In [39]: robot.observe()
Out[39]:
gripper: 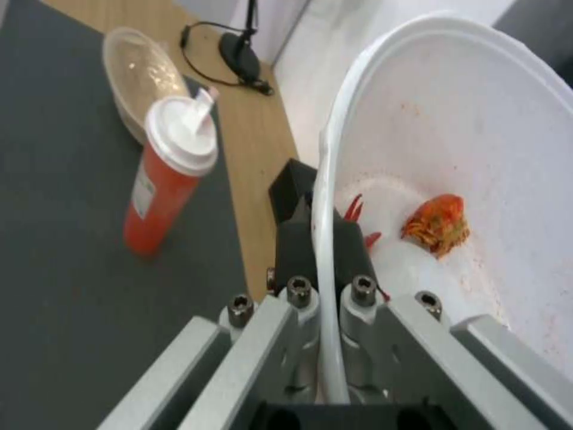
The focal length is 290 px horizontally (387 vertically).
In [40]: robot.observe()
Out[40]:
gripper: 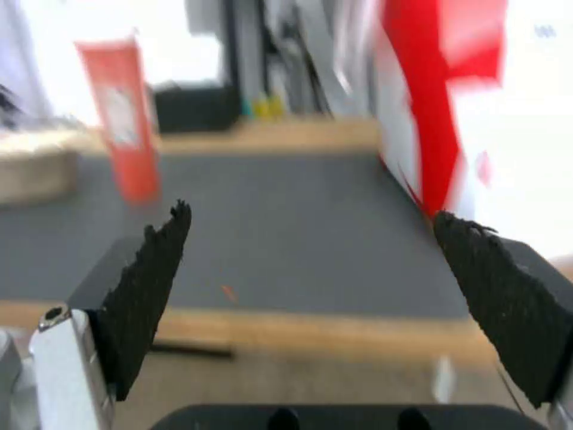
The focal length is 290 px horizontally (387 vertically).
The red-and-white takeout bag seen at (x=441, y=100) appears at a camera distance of 27.6 cm.
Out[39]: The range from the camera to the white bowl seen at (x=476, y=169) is 19.9 cm.
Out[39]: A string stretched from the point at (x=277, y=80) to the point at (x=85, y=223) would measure 79.6 cm.
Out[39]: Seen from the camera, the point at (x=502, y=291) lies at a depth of 20.4 cm.
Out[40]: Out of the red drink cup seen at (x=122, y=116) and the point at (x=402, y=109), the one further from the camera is the red drink cup seen at (x=122, y=116).
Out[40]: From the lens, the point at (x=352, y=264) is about 32.0 cm away.
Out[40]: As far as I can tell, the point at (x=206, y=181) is 51.0 cm from the camera.
